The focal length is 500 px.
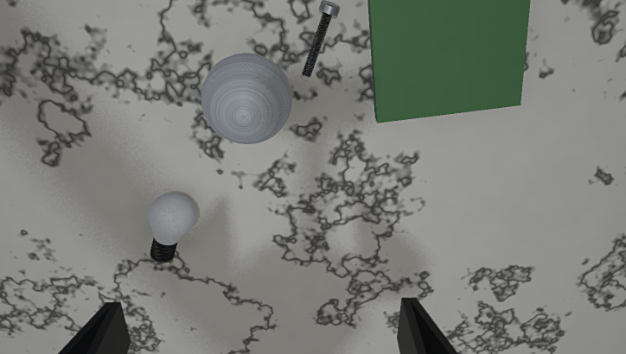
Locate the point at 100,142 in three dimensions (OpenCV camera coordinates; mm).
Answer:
(-114, -19, 267)

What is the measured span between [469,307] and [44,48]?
297 mm

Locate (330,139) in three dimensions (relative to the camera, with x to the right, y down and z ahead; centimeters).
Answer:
(1.0, -2.0, 27.1)

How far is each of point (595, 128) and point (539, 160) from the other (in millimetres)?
33

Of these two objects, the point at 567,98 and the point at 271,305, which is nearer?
the point at 567,98

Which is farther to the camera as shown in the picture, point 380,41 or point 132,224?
point 132,224

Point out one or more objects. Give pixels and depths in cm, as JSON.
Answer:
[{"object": "bolt", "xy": [320, 34], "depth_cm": 23.6}, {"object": "tile", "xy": [447, 37], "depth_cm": 23.7}, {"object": "ball", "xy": [246, 98], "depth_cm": 21.4}, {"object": "bulb", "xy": [169, 224], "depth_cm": 26.5}]

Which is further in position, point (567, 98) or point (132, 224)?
point (132, 224)

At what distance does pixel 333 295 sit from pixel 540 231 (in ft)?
0.45

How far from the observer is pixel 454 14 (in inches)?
9.12

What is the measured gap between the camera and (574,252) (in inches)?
12.51

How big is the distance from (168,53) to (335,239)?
0.14 m

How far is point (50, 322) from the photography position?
0.33 metres

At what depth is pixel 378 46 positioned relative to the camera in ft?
0.78

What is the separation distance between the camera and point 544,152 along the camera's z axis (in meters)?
0.28

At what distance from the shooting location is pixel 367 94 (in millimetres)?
259

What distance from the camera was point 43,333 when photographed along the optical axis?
0.34 meters

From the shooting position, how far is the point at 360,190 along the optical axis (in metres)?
0.29
